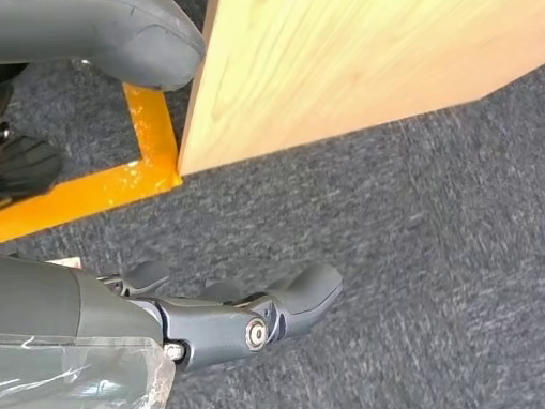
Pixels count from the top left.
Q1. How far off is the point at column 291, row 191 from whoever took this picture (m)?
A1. roughly 0.781 m

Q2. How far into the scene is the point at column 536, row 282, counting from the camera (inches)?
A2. roughly 34.5 in

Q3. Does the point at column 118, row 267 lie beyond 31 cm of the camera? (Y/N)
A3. Y

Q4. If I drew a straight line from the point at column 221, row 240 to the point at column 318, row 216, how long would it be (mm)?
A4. roughly 169 mm

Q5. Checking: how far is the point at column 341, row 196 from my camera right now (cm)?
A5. roughly 80.3 cm

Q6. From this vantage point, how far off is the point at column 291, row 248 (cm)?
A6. roughly 76.7 cm

